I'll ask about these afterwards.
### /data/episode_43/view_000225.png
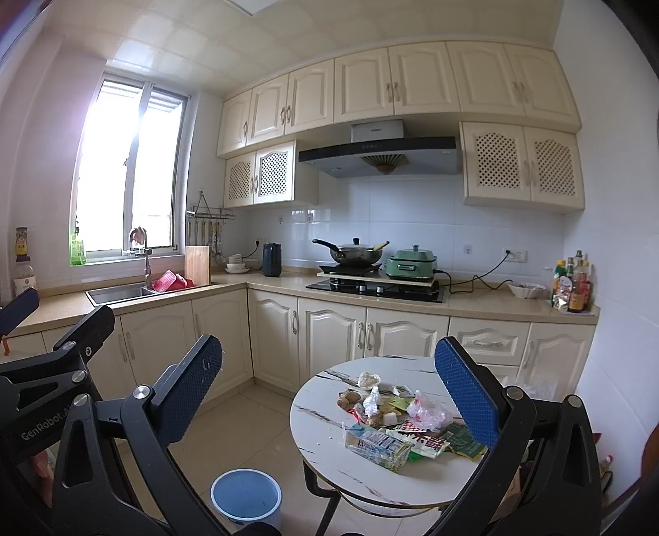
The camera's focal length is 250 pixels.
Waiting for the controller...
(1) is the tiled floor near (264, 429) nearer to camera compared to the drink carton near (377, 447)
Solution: no
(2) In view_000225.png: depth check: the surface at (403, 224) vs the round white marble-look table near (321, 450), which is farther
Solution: The more distant is the surface at (403, 224).
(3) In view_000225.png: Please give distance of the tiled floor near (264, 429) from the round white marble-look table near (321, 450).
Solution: The distance is about 1146 mm.
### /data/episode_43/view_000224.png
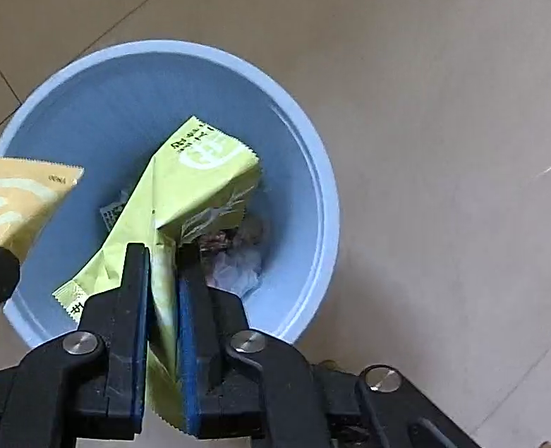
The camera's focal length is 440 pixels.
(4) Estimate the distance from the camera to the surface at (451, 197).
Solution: 438 mm from the camera.
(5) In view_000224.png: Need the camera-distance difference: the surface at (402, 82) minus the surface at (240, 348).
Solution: Approximately 353 mm.
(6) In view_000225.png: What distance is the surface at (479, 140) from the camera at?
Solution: Roughly 1083 mm.
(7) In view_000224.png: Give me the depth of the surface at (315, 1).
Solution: The surface at (315, 1) sits about 430 mm away.
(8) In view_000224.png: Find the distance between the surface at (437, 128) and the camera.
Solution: Around 437 mm.
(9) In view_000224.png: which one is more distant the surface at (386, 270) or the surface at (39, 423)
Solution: Probably the surface at (386, 270).
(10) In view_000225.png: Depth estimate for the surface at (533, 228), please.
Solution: About 1236 mm.
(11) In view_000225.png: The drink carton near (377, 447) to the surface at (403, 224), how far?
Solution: Just about 1503 mm.
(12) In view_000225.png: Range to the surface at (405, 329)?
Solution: That's 1143 mm.
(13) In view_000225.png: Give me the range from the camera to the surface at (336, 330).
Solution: Looks like 1324 mm.
